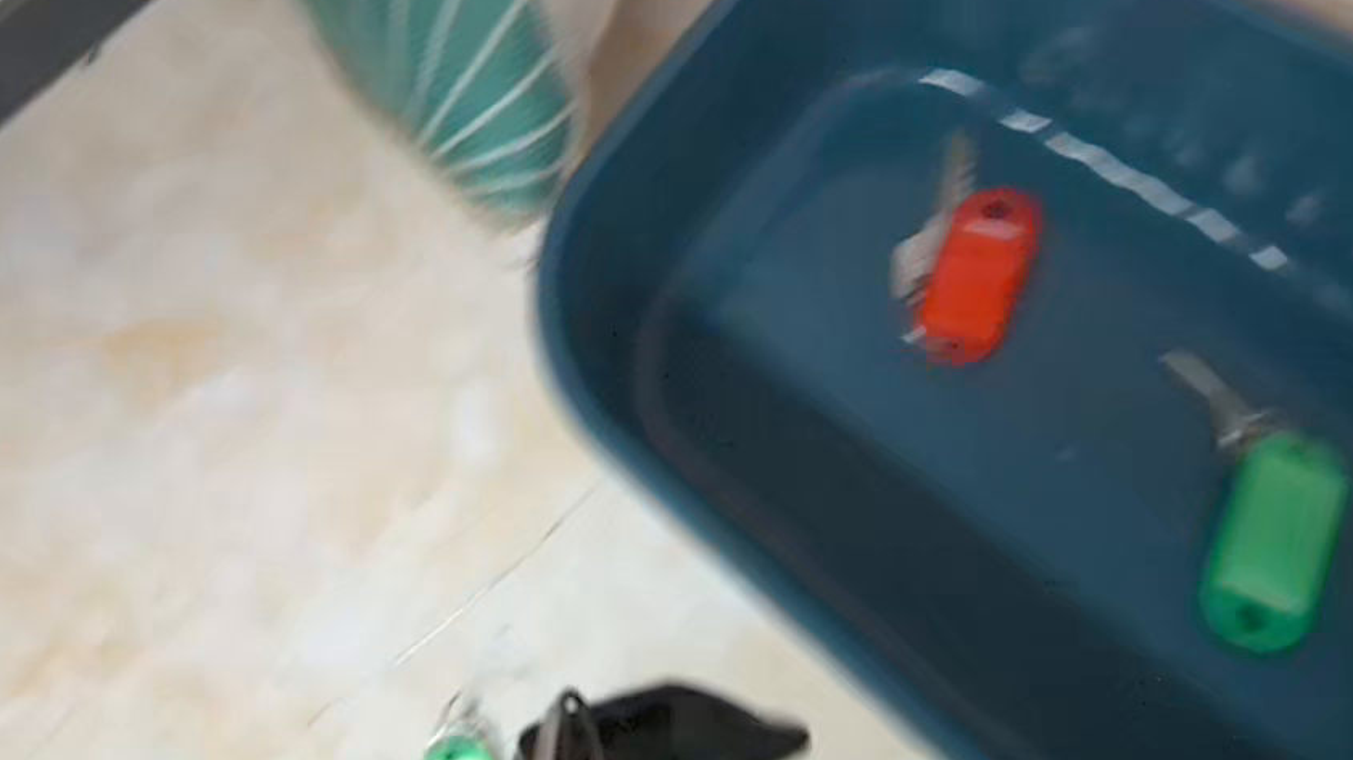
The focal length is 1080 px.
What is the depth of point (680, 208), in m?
0.311
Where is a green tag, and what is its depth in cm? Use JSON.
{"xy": [1292, 480], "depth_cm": 25.4}
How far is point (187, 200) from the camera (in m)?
0.377
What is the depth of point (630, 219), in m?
0.293
